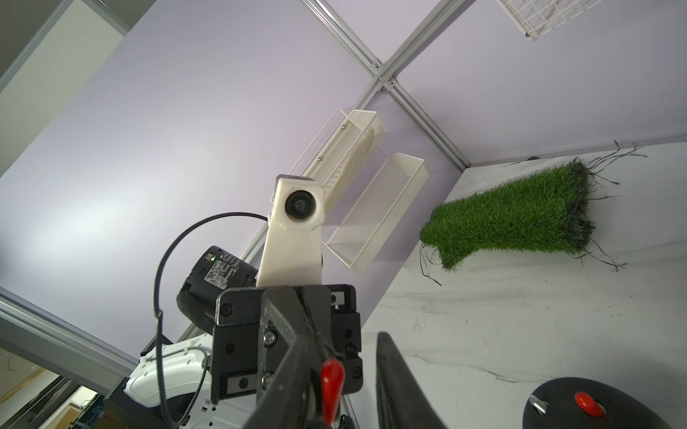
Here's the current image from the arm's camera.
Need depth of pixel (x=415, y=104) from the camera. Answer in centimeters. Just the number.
75.9

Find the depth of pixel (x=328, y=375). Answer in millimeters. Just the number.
86

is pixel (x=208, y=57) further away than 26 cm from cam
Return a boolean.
true

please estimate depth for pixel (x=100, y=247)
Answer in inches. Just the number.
24.2

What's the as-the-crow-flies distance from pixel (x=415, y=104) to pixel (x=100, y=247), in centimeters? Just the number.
95.3

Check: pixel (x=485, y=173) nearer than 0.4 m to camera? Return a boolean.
false

